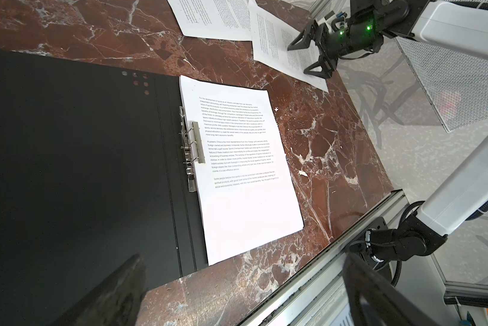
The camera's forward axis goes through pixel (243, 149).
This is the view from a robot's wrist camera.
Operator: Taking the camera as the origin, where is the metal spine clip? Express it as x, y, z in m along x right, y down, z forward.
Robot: (-0.084, -0.004, 0.327)
